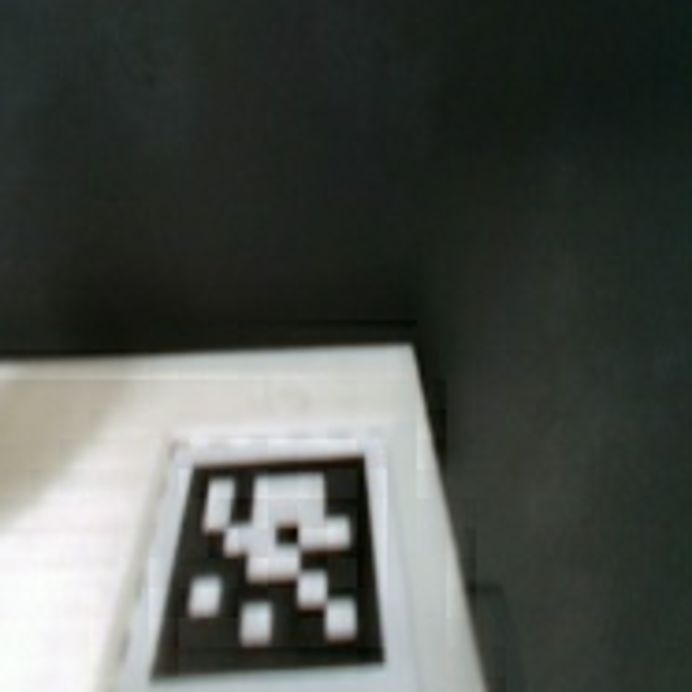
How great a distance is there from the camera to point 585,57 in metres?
0.08

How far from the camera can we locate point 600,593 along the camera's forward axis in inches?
4.12

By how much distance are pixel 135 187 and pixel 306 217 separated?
0.02m

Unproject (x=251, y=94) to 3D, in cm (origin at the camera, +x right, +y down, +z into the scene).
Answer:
(-1.3, -2.0, 8.1)

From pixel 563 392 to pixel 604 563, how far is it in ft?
0.07

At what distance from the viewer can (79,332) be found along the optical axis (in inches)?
3.45

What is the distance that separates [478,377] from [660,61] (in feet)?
0.12

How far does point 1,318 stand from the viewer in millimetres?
86

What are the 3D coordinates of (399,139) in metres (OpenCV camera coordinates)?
(0.008, -0.017, 0.084)

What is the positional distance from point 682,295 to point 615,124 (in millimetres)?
20

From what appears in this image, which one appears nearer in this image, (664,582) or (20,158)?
(20,158)

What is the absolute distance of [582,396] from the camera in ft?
0.31

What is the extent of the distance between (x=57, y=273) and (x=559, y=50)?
74 mm

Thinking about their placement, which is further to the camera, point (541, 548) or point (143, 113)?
point (541, 548)

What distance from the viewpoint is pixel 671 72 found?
0.275 feet

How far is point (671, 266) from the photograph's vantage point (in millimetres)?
91

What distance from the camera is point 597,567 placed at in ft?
0.34

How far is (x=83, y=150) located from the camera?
8.1 cm

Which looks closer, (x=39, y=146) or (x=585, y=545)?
(x=39, y=146)

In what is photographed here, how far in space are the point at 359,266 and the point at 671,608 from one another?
0.220 feet

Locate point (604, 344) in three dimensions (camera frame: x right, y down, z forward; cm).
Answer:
(4.0, 0.0, 9.3)
